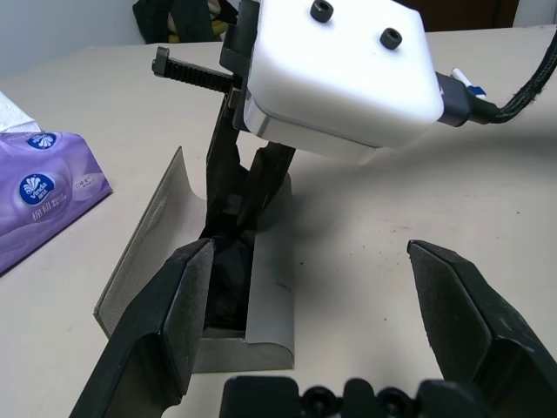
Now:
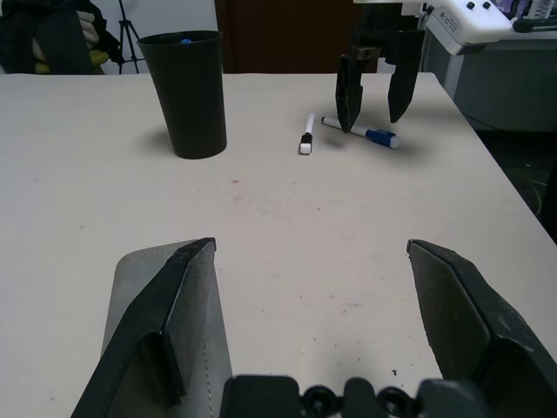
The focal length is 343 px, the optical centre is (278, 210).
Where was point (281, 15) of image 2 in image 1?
out of view
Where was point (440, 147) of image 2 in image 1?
[539, 105]
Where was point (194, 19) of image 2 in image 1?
out of view
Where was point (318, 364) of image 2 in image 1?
[362, 262]
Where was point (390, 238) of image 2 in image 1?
[453, 181]
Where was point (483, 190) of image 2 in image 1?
out of view
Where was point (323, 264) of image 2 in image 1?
[384, 196]
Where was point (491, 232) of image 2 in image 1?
out of view
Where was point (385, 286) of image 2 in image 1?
[436, 217]
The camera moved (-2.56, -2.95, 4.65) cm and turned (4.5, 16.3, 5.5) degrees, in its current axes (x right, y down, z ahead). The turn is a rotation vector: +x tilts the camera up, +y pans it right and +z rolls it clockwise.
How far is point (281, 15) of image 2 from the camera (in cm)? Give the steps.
Same point in image 1: out of view, so can't triangulate
Depth ≈ 167.7 cm
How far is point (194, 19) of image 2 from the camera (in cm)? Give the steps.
Same point in image 1: out of view, so can't triangulate
Depth ≈ 194.7 cm
